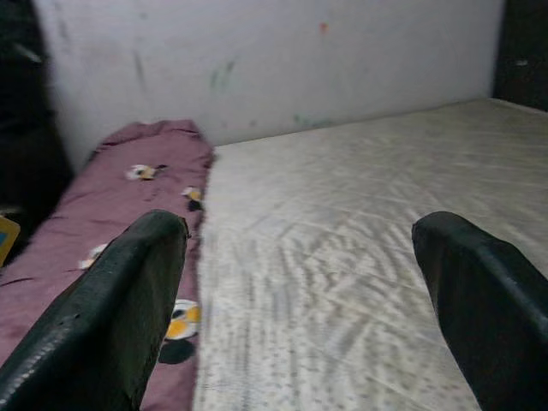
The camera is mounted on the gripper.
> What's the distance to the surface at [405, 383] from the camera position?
18.3in.
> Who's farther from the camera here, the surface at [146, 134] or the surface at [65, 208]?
The surface at [146, 134].
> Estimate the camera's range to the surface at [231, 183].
44.6in.
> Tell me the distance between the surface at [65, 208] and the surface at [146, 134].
17.6in.
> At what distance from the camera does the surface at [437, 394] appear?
17.5in.
